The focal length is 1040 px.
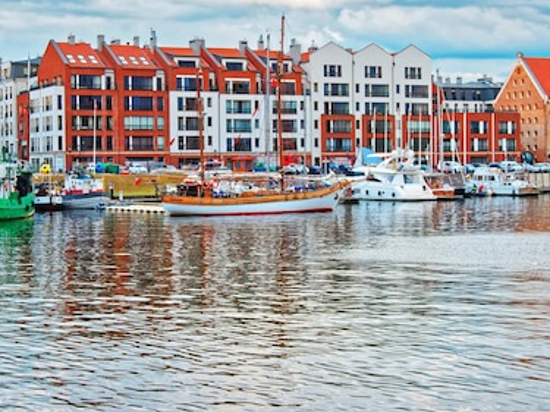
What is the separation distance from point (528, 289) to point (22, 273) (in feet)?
70.7

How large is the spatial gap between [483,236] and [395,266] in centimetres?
1884

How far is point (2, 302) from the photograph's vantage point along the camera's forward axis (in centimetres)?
3668

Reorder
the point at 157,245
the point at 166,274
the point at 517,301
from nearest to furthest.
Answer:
the point at 517,301
the point at 166,274
the point at 157,245

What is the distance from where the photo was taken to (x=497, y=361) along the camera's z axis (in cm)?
2665

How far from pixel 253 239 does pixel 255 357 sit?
37067 mm

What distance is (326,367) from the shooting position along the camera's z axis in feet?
85.3

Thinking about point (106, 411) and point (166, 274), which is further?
point (166, 274)

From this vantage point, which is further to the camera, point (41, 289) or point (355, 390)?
point (41, 289)

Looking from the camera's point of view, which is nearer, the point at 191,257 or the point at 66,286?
the point at 66,286

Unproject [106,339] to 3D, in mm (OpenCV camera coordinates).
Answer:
(-4787, 3792, 29422)

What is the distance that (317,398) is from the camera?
75.7 ft

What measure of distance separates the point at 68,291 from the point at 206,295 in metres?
5.62

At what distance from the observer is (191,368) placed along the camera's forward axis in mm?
25723

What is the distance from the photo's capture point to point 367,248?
57.9 metres

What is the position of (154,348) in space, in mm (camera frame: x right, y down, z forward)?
(-3268, 3866, 28231)

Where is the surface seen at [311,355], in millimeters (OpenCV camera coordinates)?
(948, 3898, 27342)

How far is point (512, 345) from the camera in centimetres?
2865

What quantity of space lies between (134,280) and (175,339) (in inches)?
542

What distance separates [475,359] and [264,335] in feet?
20.8

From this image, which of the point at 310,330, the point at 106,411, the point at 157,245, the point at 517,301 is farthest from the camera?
the point at 157,245

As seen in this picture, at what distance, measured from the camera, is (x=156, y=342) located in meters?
29.0

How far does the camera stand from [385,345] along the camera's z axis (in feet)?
94.2
